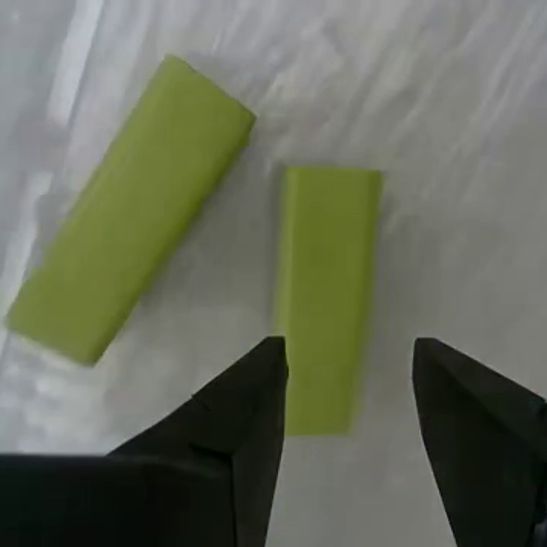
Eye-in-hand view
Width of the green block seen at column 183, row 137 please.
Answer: approximately 2.4 centimeters
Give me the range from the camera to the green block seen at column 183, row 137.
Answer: approximately 11.2 centimeters
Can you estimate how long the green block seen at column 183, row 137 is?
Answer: approximately 7.4 centimeters
